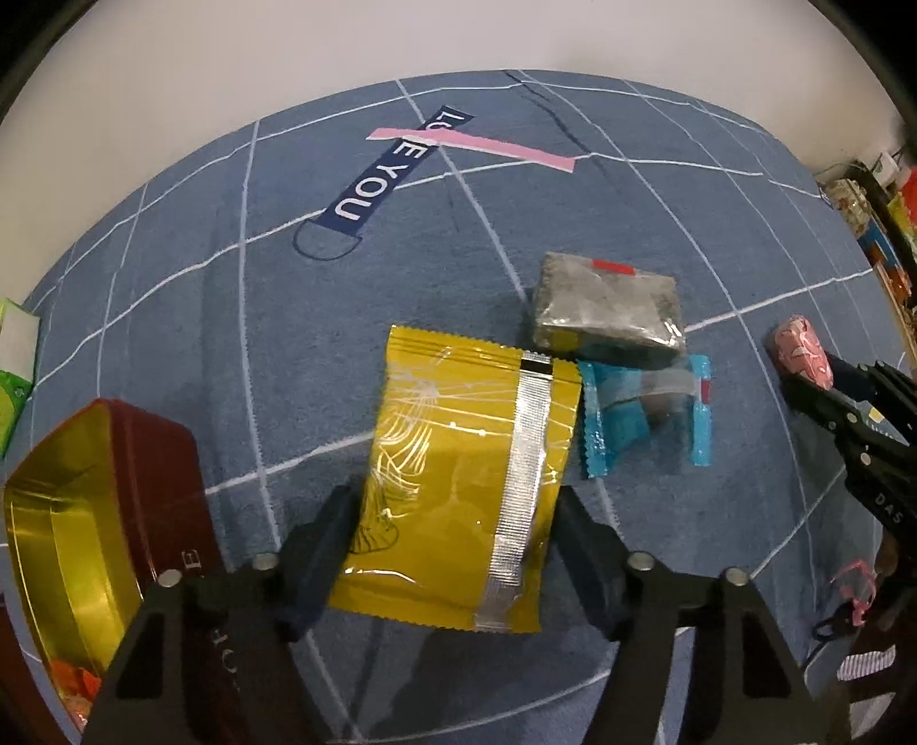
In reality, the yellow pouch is 59 millimetres wide.
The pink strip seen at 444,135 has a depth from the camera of 180 millimetres.
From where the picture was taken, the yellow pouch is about 111 millimetres away.
